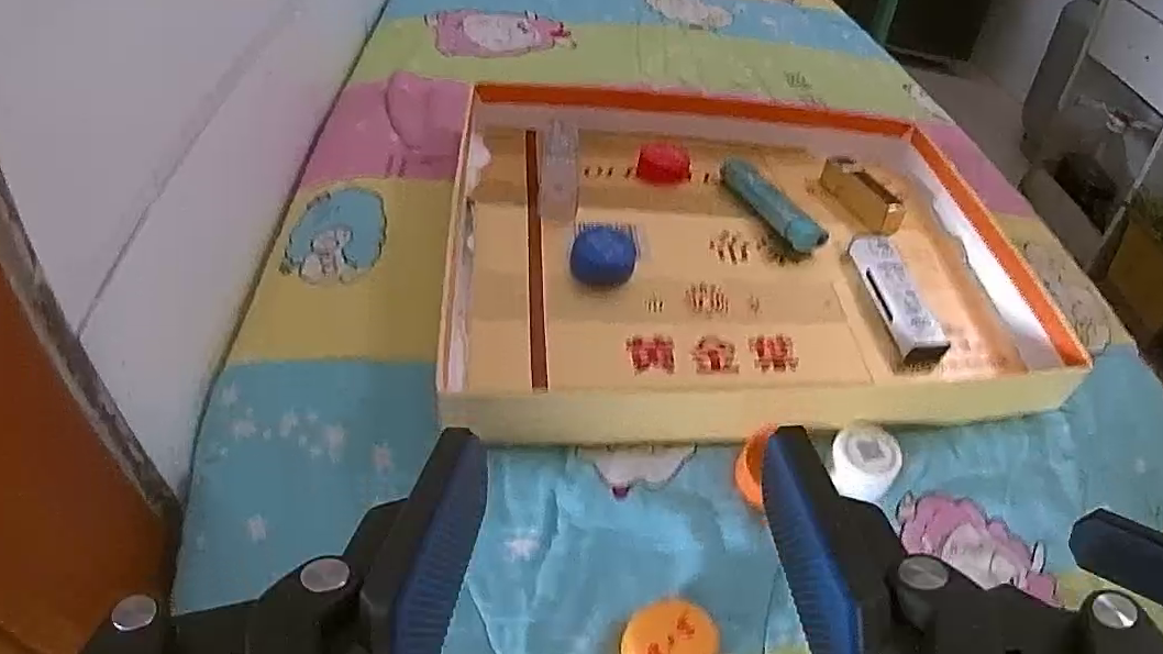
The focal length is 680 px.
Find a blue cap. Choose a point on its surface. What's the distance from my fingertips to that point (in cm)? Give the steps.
Where the fingertips would meet: pixel (627, 443), depth ≈ 13.1 cm
Blue cap: pixel (601, 256), depth ≈ 30.4 cm
Forward = object depth − fingertip depth = 30.4 − 13.1 = 17.3 cm
Right of the fingertips ≈ -1.2 cm
Down from the fingertips ≈ -4.0 cm
Straight-line distance = √(forward² + right² + down²) = √(17.3² + (-1.2)² + (-4.0)²) = 17.8 cm
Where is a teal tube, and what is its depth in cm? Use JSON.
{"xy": [775, 204], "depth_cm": 35.8}
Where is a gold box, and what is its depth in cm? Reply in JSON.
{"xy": [860, 196], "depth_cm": 38.4}
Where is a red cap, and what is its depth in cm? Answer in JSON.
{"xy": [662, 164], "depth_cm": 38.1}
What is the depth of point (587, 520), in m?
0.224
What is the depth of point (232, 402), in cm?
23.3
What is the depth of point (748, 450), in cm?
24.5
